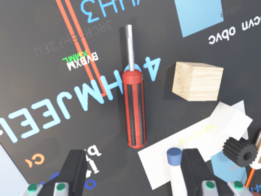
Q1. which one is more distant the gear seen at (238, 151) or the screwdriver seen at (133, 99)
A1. The gear.

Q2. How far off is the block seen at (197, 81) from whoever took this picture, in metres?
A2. 0.178 m.

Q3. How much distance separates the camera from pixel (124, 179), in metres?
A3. 0.222 m.

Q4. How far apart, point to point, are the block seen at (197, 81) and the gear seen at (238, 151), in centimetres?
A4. 10.9 cm.

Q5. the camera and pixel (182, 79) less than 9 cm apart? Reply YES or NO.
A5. NO.

